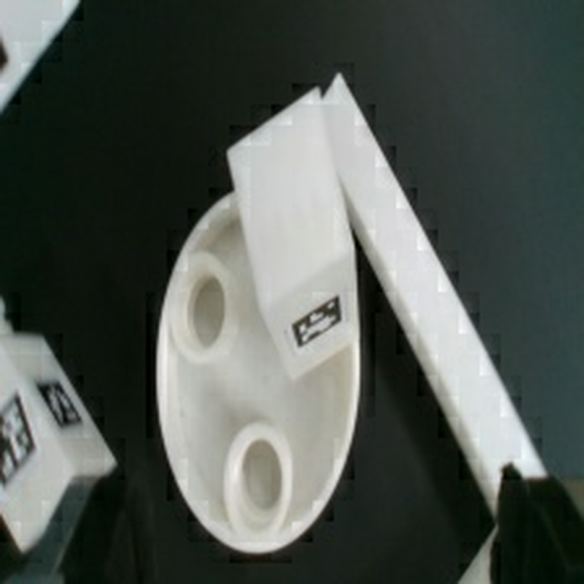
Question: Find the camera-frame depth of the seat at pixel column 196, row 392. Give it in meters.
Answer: Looks like 0.223 meters.

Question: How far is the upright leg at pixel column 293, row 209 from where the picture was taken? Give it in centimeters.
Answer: The camera is 14.2 centimeters from the upright leg at pixel column 293, row 209.

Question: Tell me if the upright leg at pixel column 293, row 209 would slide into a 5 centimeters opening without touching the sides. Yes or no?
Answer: yes

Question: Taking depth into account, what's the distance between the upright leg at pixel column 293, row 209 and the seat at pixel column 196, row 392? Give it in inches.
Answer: I get 4.2 inches.

